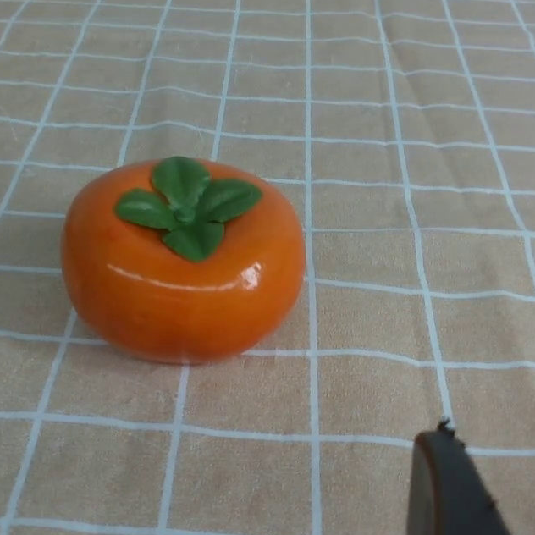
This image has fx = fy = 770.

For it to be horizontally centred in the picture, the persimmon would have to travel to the right.
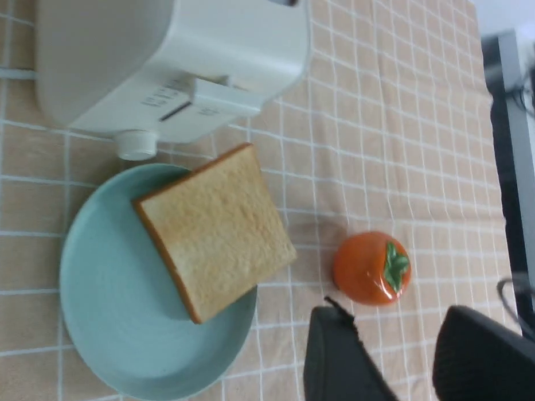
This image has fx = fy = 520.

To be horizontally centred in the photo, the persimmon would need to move left.
